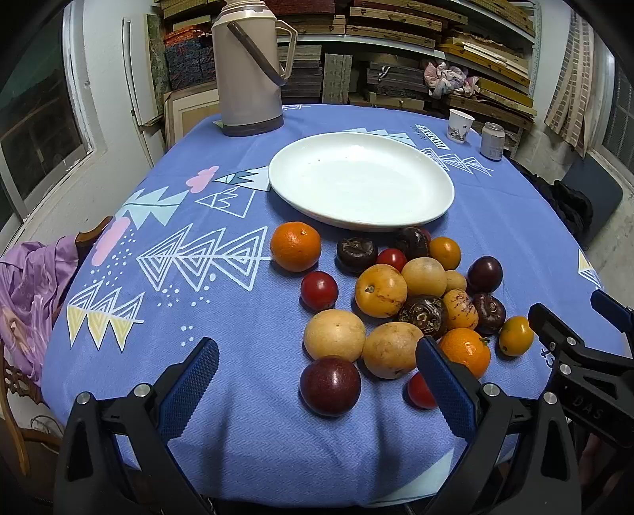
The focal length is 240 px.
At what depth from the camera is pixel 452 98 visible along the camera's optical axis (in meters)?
1.000

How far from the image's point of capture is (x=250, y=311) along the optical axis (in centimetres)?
20.7

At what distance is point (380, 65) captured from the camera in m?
1.018

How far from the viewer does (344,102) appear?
1246 mm

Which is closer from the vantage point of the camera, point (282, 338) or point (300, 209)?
point (282, 338)

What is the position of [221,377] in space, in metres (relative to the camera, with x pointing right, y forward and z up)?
(-0.076, 0.167, -0.084)

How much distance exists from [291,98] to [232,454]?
160.9 cm

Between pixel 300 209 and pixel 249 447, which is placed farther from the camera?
pixel 300 209

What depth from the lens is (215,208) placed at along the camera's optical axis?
30.5 cm

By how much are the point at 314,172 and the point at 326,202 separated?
81mm

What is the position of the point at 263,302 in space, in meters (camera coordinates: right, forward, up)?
(-0.049, 0.213, -0.029)

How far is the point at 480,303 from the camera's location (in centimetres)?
19.1

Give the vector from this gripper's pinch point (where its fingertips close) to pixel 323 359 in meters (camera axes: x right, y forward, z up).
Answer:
(0.003, 0.019, -0.023)

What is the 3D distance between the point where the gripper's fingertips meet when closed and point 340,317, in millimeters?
45

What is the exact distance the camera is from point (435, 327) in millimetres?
167

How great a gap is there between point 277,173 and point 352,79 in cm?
169.8

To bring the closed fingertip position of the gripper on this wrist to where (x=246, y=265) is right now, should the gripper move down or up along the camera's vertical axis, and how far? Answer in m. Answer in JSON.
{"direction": "up", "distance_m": 0.039}

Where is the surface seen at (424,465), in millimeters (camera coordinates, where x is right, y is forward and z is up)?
(75, 119, -139)

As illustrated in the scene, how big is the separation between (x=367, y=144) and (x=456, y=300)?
1.062 ft

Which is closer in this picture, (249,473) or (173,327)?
(249,473)

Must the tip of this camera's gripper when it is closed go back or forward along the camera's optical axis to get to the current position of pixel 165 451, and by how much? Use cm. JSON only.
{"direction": "back", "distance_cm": 8.9}

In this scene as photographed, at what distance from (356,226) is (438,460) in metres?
0.223

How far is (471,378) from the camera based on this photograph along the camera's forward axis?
71 mm

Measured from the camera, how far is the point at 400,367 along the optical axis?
14.5 centimetres

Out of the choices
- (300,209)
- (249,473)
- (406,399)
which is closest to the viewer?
(249,473)

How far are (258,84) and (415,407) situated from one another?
23.67 inches

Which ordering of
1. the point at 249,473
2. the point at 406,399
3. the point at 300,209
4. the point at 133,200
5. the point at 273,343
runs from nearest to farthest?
the point at 249,473, the point at 406,399, the point at 273,343, the point at 300,209, the point at 133,200
